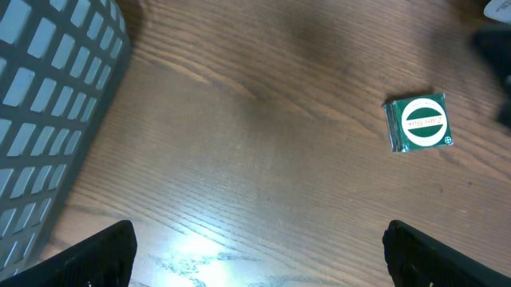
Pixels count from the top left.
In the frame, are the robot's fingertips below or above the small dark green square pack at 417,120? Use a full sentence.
The robot's fingertips appear below the small dark green square pack at 417,120 in the frame.

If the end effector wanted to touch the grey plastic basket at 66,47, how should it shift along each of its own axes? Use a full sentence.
My fingers reach the grey plastic basket at 66,47 once I move 14.7 centimeters left, 5.2 centimeters up and 14.0 centimeters forward.

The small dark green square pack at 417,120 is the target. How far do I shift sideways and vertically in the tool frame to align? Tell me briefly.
You'd move 18.9 centimeters right and 3.6 centimeters down.

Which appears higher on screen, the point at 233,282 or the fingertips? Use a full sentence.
In the picture, the fingertips appear higher than the point at 233,282.

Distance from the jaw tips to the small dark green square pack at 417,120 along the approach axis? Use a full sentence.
Projected onto the approach axis, the distance from the fingertips to the small dark green square pack at 417,120 comes to 21.3 centimeters.

